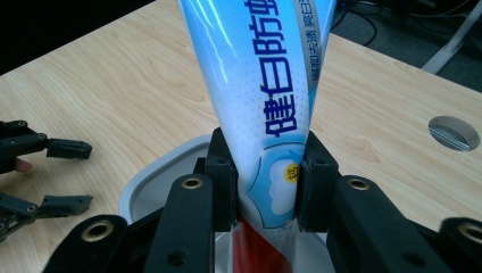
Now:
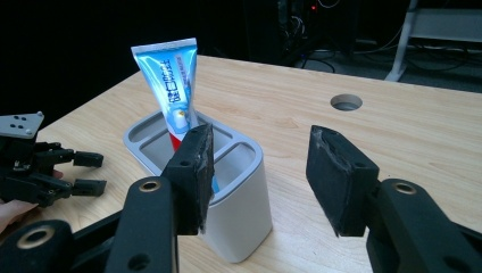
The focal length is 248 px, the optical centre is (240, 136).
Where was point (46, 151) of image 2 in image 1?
[2, 140]
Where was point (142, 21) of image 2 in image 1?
out of view
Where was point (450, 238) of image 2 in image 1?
on the gripper
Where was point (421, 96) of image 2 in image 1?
out of view
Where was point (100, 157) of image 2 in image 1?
[87, 149]
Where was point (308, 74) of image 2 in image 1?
[394, 67]
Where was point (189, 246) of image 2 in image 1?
out of view
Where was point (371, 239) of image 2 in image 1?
on the gripper
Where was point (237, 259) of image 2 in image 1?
out of view
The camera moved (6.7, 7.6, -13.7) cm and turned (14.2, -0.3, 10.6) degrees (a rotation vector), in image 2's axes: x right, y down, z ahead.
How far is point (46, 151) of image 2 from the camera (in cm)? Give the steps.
Match in image 1: (2, 140)
Lens distortion: small
With the camera's turn undone = (2, 140) rotated by (-14.2, 0.3, -10.6) degrees = (1, 249)
Disparity in y = 249 − 151 = 98 px
Pixels from centre = 249 − 136 = 113 px
Depth = (focal length × move down − pixels from centre × move ahead) ÷ disparity = (248 × 7.6 − 113 × (-13.7)) ÷ 98 = (1884.8 − (-1548.1)) ÷ 98 = 3432.9 ÷ 98 = 35.0 cm
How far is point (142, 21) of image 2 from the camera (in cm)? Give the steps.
Match in image 1: out of view, so can't triangulate
Depth by eye ≈ 111.1 cm
